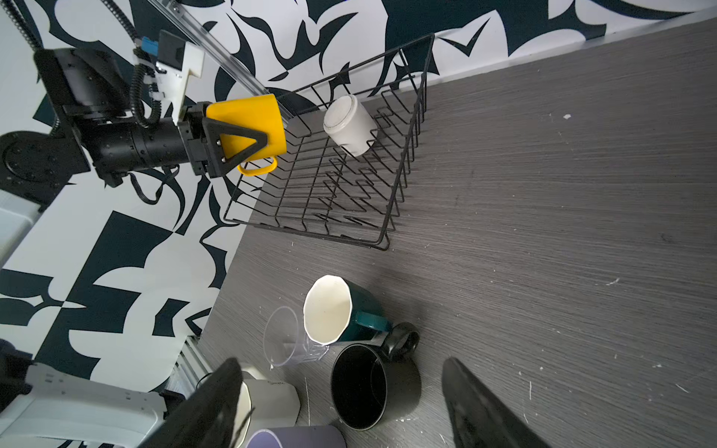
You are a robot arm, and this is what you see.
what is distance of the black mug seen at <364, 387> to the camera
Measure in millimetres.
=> 349
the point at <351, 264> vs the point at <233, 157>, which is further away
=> point at <351, 264>
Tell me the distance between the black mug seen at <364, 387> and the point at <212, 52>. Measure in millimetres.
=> 831
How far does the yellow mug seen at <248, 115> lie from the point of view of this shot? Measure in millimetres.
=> 336
